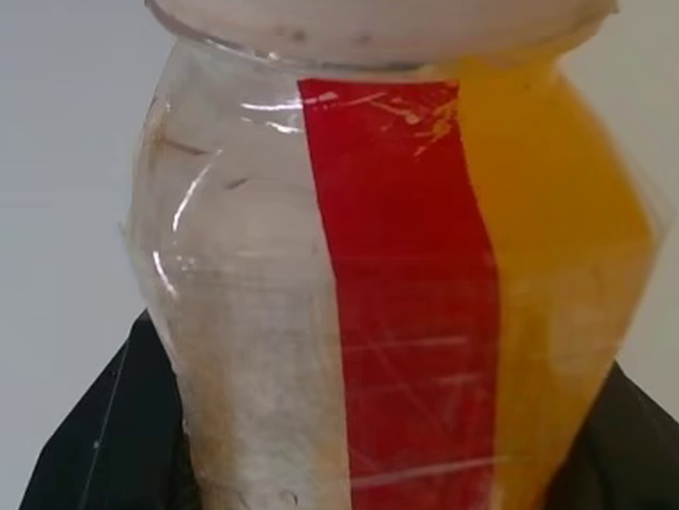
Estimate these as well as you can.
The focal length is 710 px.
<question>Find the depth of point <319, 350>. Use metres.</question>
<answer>About 0.062 m.</answer>
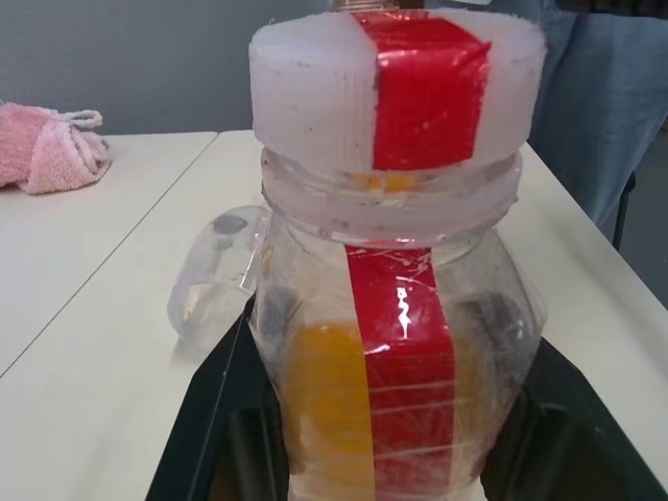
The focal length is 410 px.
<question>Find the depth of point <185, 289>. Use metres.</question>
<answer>About 0.215 m.</answer>
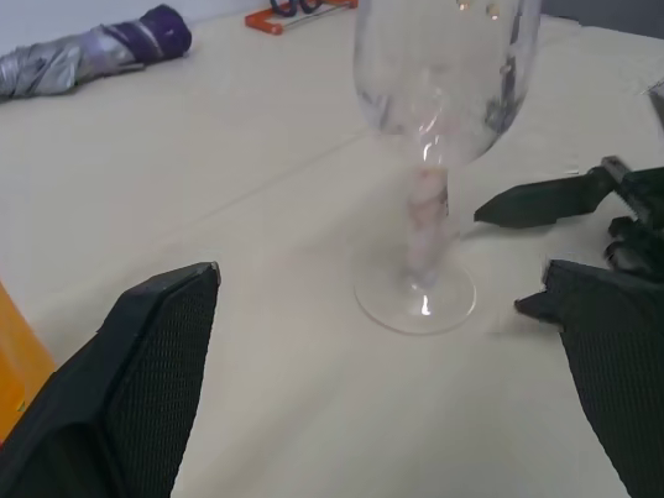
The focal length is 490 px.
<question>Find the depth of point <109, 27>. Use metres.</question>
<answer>About 0.494 m.</answer>
